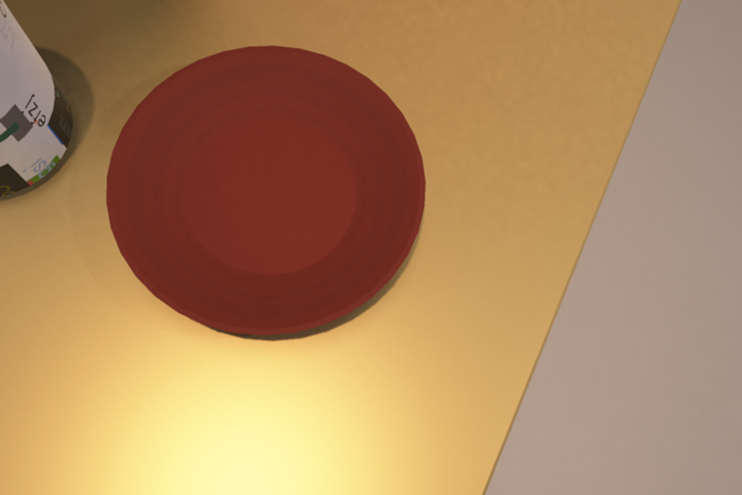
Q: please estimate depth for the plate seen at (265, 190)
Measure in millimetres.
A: 356 millimetres.
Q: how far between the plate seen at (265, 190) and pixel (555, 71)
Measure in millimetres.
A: 195 millimetres.
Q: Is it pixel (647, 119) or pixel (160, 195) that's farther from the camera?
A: Pixel (647, 119).
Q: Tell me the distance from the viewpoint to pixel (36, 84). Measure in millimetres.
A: 310 millimetres.
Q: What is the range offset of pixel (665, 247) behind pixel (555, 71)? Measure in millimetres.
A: 987 millimetres.
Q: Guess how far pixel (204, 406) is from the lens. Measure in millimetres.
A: 320 millimetres.
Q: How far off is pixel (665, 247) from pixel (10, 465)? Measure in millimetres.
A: 1355 millimetres.
